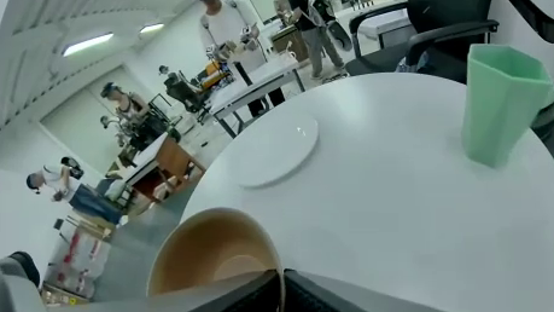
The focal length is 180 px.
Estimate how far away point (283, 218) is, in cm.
19.6
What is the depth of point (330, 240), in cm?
15.8
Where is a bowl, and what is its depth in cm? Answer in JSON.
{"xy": [213, 247], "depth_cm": 14.2}
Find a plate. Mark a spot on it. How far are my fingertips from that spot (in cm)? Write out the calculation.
Where the fingertips would meet: at (271, 266), depth ≈ 10.7 cm
Plate: at (274, 152), depth ≈ 26.7 cm
Ahead = object depth - fingertip depth = 26.7 - 10.7 = 16.0 cm
Right of the fingertips ≈ -0.6 cm
Down from the fingertips ≈ -9.4 cm
Straight-line distance = √(ahead² + right² + down²) = √(16.0² + (-0.6)² + (-9.4)²) = 18.6 cm
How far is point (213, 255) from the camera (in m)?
0.14
